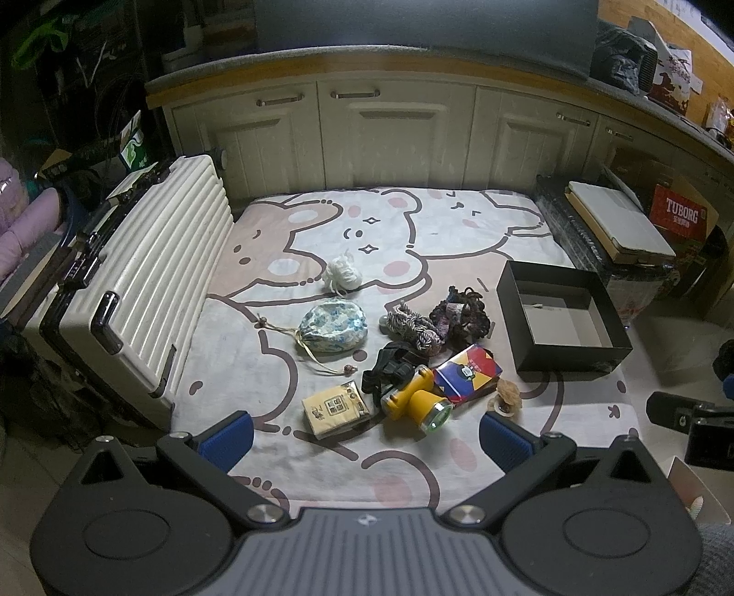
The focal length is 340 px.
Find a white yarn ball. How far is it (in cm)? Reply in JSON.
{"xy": [340, 276], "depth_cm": 55.5}
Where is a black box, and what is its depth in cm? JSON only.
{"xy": [562, 319], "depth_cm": 53.7}
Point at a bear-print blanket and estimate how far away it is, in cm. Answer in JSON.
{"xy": [414, 243], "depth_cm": 65.9}
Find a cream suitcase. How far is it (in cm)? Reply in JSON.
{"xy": [120, 317], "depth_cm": 35.9}
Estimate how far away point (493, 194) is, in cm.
78.4
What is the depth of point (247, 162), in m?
0.732
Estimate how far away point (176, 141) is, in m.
0.650
